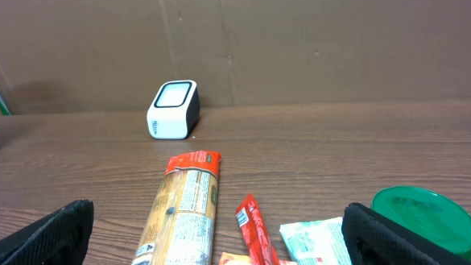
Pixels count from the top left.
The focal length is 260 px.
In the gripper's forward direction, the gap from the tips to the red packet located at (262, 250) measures 10.1 cm.
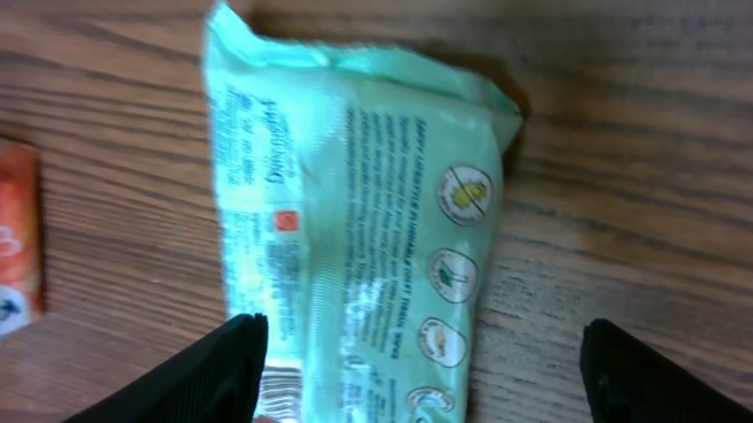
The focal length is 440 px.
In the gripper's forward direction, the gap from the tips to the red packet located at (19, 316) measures 5.4 cm.
